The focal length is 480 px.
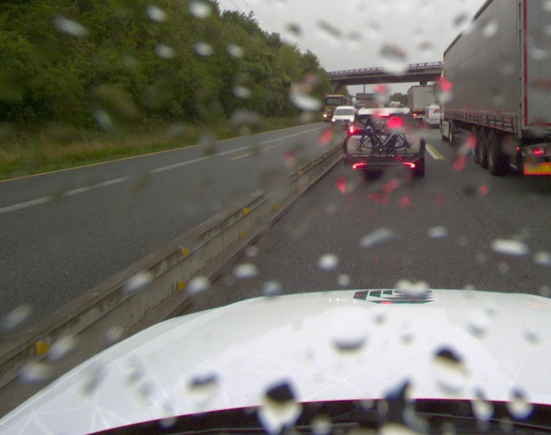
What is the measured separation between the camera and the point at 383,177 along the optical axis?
9379 mm

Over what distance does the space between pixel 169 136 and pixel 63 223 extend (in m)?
15.9

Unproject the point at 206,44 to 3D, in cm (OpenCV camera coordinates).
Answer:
(-535, -1348, 3827)

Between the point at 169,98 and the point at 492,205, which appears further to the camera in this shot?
the point at 169,98

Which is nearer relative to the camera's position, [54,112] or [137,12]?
[54,112]

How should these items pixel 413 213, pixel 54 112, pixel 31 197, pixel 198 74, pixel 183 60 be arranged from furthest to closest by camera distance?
1. pixel 198 74
2. pixel 183 60
3. pixel 54 112
4. pixel 31 197
5. pixel 413 213

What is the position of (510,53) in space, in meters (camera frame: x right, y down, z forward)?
(3.82, -2.57, 6.92)

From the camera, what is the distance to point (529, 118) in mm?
7011

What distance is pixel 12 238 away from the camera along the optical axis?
695 centimetres

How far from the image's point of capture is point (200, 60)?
3526 centimetres

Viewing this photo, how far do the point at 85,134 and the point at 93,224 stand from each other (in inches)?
591

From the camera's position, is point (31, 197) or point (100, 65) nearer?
point (31, 197)

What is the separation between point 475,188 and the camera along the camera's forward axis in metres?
8.50

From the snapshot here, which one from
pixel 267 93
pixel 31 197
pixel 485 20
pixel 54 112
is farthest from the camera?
pixel 267 93

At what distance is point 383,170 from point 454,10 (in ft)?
11.4

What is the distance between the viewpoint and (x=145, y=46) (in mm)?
32000

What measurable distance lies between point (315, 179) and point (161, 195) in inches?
111

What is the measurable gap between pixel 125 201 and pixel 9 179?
5.43 meters

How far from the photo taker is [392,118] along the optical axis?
9242 millimetres

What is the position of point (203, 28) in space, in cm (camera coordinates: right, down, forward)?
(-635, -1653, 4284)

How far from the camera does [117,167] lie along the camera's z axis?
1443 cm

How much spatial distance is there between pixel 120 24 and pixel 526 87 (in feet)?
88.3

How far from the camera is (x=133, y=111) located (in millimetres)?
24219
